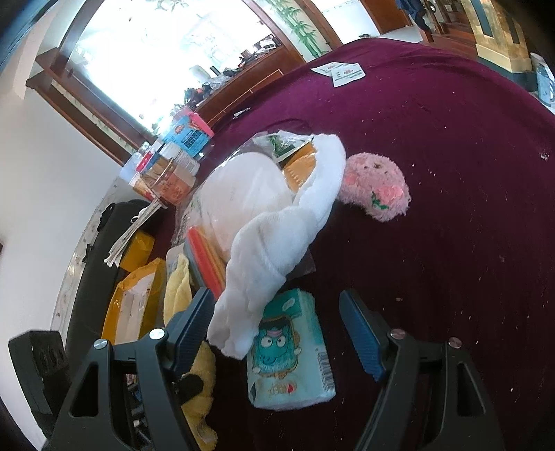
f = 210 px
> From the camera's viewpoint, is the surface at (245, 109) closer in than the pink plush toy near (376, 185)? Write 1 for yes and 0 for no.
0
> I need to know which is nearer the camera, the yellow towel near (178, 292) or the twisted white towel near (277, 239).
the twisted white towel
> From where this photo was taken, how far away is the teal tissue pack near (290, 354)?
116 mm
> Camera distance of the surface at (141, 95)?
1114 mm
